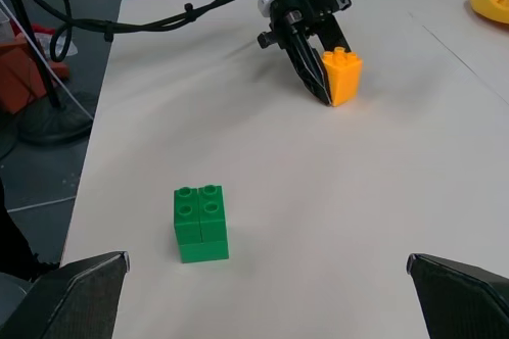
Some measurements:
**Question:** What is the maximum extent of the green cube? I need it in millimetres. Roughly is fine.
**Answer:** 45 millimetres.

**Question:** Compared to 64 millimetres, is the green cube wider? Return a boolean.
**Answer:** False

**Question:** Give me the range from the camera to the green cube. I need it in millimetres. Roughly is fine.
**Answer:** 229 millimetres.

